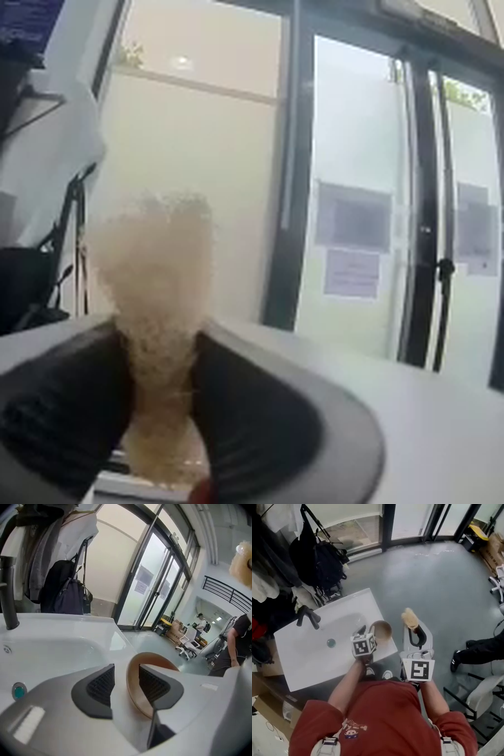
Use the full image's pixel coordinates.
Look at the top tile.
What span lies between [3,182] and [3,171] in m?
0.031

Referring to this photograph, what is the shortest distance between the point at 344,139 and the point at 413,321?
100.3 centimetres

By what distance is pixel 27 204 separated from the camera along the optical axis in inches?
28.46

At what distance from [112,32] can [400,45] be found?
5.647 feet

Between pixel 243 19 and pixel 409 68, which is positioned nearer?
pixel 243 19

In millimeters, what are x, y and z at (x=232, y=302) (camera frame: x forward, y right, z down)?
(1541, -81, 223)

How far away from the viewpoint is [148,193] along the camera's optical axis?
4.631 ft

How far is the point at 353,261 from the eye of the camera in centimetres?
170.5

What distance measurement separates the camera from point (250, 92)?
156.1cm

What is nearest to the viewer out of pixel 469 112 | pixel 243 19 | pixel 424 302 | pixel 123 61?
pixel 123 61

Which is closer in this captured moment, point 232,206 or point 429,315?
point 232,206

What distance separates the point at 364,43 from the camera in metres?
1.740

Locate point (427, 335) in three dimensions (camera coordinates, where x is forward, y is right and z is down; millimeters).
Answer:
(1809, 922, 466)

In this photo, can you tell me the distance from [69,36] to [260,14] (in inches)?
44.12

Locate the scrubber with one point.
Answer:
(153, 264)

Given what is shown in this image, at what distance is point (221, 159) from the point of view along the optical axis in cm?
151.5

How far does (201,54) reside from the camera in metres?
1.479

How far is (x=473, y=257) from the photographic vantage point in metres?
1.952
